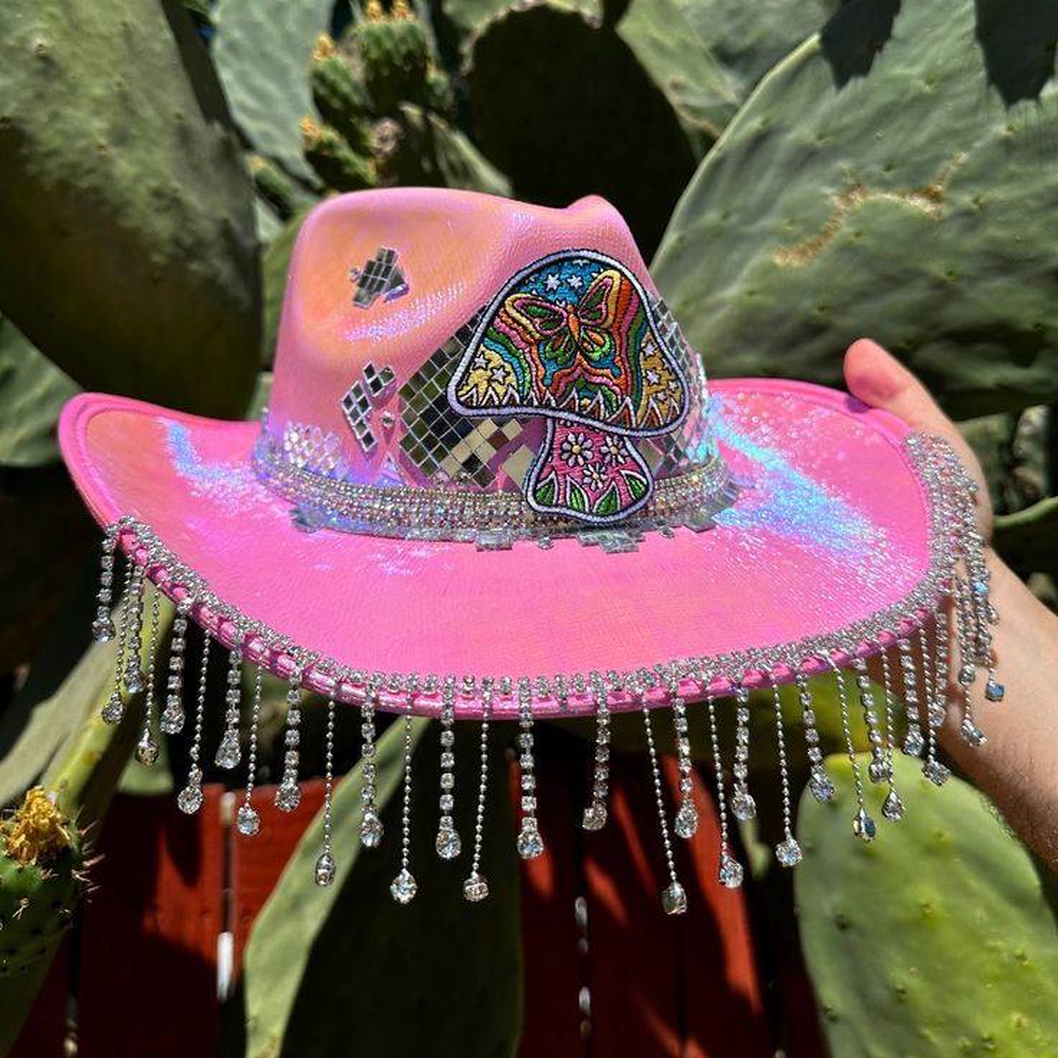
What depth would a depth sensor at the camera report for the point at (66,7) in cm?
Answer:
Close to 77.4 centimetres.
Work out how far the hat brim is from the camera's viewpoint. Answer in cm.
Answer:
Around 54.7 centimetres.
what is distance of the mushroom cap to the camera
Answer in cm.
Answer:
I'd estimate 57.8 centimetres.
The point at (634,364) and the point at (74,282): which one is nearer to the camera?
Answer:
The point at (634,364).
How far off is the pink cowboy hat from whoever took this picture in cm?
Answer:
Around 58.5 centimetres.
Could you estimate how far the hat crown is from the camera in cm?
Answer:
57.5 centimetres.
